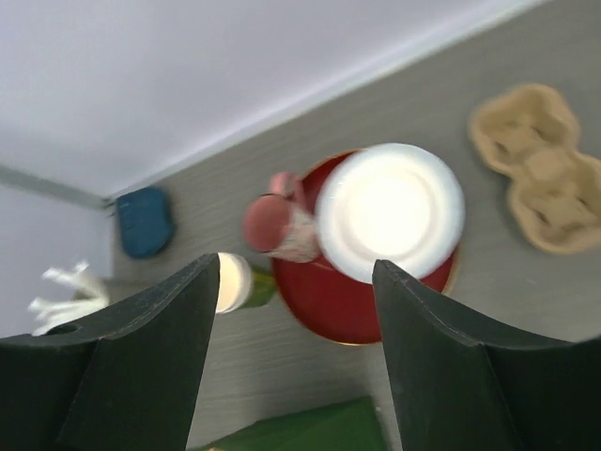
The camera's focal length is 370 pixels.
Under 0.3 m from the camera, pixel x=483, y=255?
No.
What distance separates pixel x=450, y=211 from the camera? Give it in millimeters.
486 mm.
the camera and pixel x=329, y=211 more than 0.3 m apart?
Yes.
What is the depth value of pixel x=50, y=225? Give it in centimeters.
83.9 cm.
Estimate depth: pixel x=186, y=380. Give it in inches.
4.3 in.
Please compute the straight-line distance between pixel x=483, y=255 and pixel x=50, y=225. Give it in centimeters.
89.5 cm.
